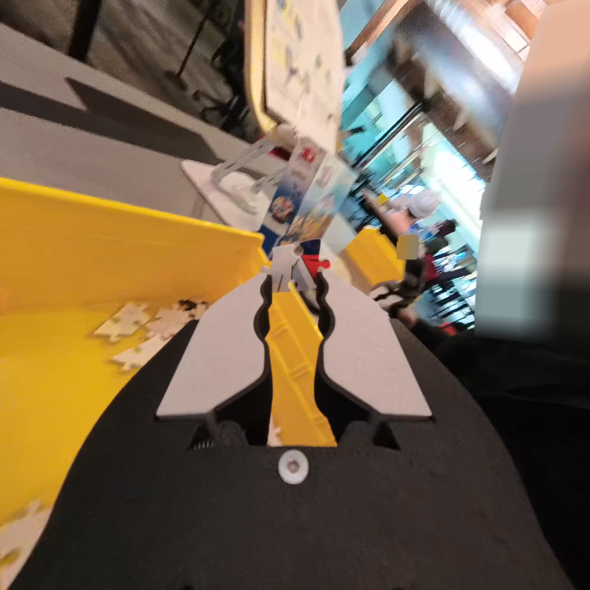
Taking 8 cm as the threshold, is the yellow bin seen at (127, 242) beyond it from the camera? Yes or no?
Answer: yes
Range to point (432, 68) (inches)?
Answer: 143.5 in
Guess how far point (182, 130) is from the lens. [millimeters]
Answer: 516 mm
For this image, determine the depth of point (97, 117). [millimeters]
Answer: 351 mm
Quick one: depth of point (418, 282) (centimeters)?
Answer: 58.4 cm
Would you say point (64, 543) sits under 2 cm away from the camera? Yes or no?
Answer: no
